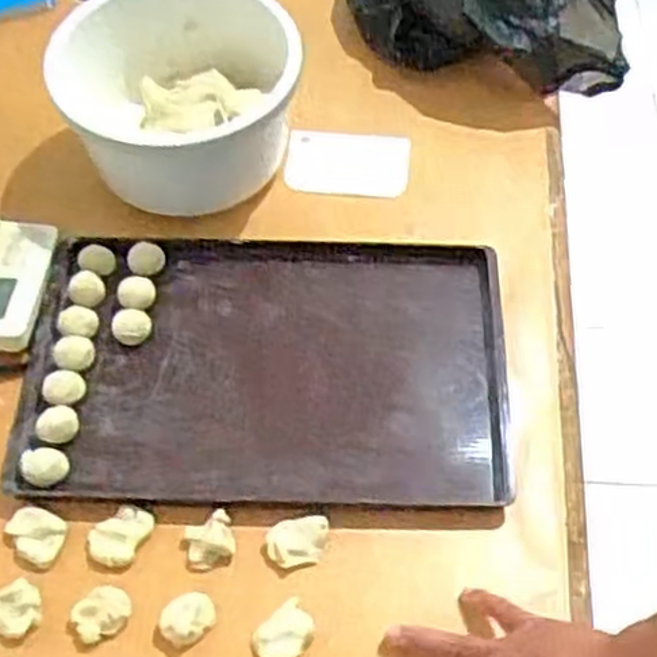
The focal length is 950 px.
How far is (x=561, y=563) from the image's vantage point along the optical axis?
0.671 metres

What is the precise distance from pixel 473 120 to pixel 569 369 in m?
0.298

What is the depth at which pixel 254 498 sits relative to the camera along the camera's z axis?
0.705 meters

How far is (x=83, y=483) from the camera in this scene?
0.716m

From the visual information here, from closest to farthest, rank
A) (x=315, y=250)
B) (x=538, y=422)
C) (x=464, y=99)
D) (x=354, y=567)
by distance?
(x=354, y=567) < (x=538, y=422) < (x=315, y=250) < (x=464, y=99)

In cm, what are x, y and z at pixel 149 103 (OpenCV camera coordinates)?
(-16.3, -20.5, 87.4)

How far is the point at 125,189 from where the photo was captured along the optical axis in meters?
0.871

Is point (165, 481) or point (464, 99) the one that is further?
point (464, 99)

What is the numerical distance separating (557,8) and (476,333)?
0.339 meters

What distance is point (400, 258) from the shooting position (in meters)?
0.835

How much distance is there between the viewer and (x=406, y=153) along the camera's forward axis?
904 millimetres

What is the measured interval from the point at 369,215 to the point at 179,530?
1.086ft

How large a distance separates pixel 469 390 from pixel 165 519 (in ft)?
0.839

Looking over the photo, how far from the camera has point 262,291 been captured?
0.822 metres

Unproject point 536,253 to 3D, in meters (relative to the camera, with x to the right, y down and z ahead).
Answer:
(0.181, -0.066, 0.828)

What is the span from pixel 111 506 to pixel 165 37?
0.462m

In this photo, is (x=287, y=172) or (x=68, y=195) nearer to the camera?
(x=287, y=172)

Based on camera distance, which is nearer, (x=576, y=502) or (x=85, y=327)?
(x=576, y=502)

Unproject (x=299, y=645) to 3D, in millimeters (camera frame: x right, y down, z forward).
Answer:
(-19, 213, 637)

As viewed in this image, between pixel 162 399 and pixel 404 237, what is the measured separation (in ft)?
0.834

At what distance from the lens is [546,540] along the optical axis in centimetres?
68.2

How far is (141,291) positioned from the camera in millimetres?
802

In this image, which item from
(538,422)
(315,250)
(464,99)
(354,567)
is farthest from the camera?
(464,99)
